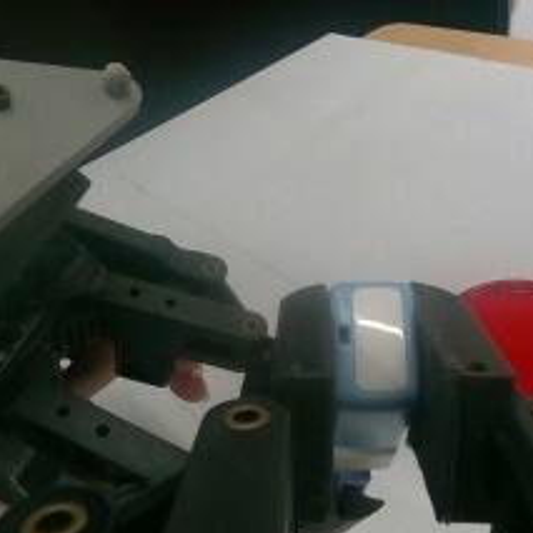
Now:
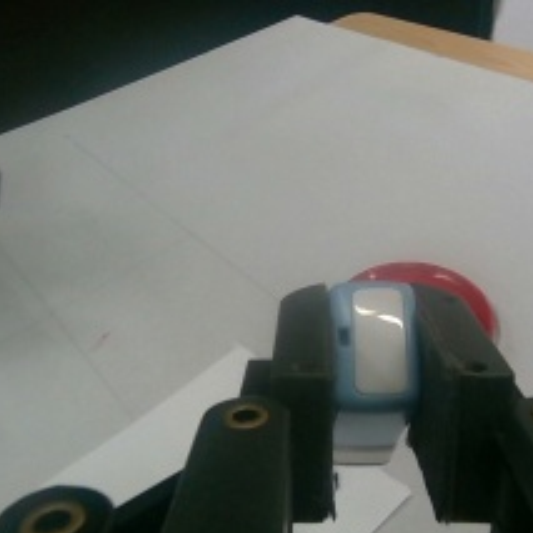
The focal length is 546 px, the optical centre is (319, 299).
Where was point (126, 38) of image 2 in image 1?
[153, 71]
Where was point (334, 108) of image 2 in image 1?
[387, 123]
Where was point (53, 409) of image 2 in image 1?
hidden
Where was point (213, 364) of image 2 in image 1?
hidden
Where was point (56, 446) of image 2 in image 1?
hidden
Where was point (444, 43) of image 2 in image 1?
[485, 46]
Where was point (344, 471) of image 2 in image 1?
hidden
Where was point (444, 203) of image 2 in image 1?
[524, 213]
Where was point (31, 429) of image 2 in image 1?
hidden
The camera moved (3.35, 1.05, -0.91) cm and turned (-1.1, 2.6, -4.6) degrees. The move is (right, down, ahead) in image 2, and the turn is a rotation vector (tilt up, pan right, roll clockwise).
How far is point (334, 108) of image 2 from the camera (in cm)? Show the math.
Same point in image 1: (387, 123)
Lens distortion: small
Corrected for the turn = (387, 123) rotated by (1.1, -2.6, 4.6) degrees = (377, 117)
Parallax in x = 377 - 334 = 43 px
Pixels from centre = 377 - 319 = 58 px
Depth = (focal length * move right - pixels from centre * move ahead) / parallax = (546 * 3.35 - 58 * (-0.91)) / 43 = (1829.1 - (-52.78)) / 43 = 1881.88 / 43 = 43.8 cm
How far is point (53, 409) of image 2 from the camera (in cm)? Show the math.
Same point in image 1: hidden, so can't triangulate
Depth by eye ≈ 25.0 cm
